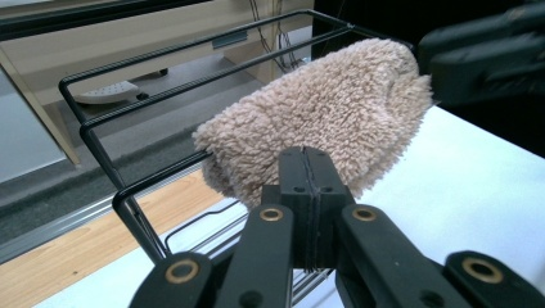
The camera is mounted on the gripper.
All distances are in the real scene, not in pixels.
the point at (x=237, y=96) distance from the point at (x=120, y=225)	140.8 cm
distance camera to the point at (x=120, y=226)	40.7 cm
the point at (x=273, y=131) depth value	12.8 cm
the point at (x=345, y=14) or the point at (x=451, y=158) farther away	The point at (x=345, y=14)
which nearer the point at (x=237, y=96) vs the point at (x=120, y=225)	The point at (x=120, y=225)
the point at (x=276, y=32) distance to camera	160.7 cm
point-to-point distance the point at (x=276, y=32)–the point at (x=451, y=158)	135.6 cm
the point at (x=120, y=226) / the point at (x=273, y=131) distance	37.7 cm
